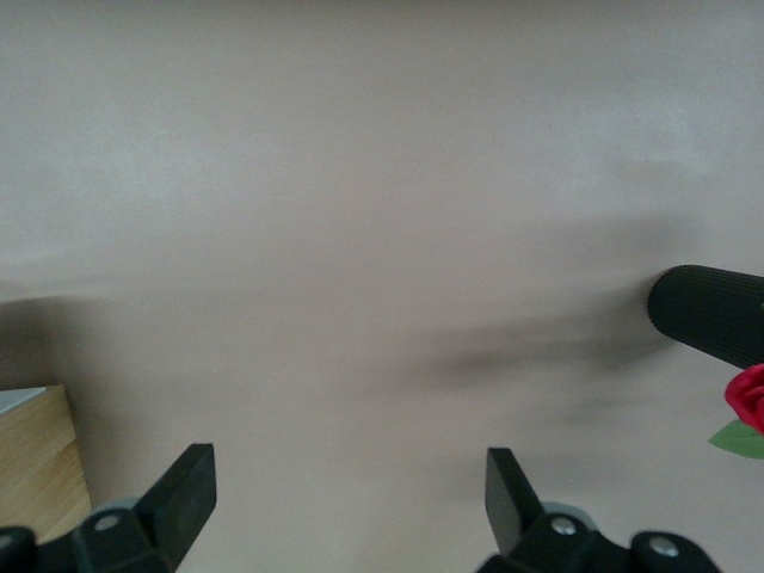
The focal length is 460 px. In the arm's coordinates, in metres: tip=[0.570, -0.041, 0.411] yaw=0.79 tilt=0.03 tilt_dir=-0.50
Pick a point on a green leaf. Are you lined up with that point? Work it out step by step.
Green leaf: pixel (738, 438)
Spot straight below the gripper: (370, 289)
Error right in the picture ≈ 0.332 m
Error up in the picture ≈ -0.113 m
Picture right, in the arm's axes = (cos(yaw), sin(yaw)) = (cos(0.79), sin(0.79)) = (0.704, 0.710)
Picture up, in the arm's axes = (-sin(yaw), cos(yaw)) = (-0.710, 0.704)
Move = error right × picture right + error up × picture up = 0.332 × (0.704, 0.710) + (-0.113) × (-0.710, 0.704) = (0.314, 0.156) m
New position = tip + move = (0.570, -0.041) + (0.314, 0.156) = (0.884, 0.115) m
Length of the move = √(0.314² + 0.156²) = 0.351 m
Lined up (within 0.02 m)? 0.351 ≥ 0.02, so no
